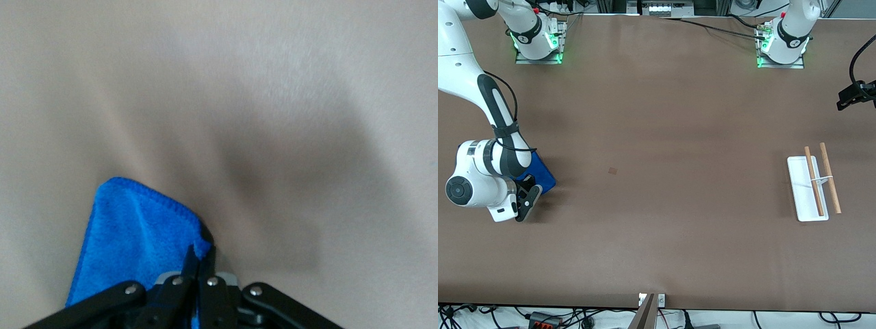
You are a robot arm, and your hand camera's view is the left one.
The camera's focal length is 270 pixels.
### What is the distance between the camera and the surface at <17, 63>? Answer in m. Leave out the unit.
0.170

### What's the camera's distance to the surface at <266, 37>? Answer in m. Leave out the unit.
0.132

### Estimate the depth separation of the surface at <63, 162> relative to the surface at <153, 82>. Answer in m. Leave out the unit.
0.024

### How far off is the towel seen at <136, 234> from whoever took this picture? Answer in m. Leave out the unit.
0.167

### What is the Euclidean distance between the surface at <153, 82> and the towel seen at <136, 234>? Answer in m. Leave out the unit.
0.093

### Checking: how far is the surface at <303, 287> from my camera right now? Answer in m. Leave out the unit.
0.148

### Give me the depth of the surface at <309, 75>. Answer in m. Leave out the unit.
0.130

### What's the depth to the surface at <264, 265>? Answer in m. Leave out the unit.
0.152

